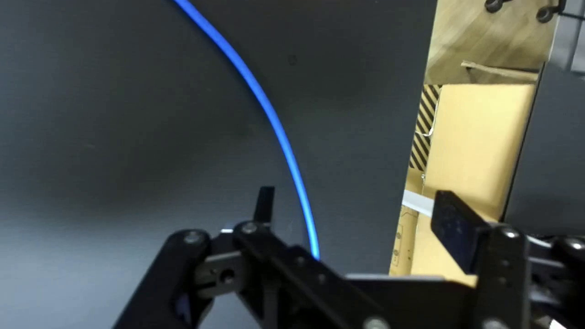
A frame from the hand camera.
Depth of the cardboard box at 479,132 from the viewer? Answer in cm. Approx. 101.7 centimeters
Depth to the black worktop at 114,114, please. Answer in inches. Approx. 7.4 inches
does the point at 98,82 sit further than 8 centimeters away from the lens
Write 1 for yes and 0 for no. 1
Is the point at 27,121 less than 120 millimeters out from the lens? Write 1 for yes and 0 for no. 0
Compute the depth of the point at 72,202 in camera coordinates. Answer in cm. Approx. 18.8 centimeters
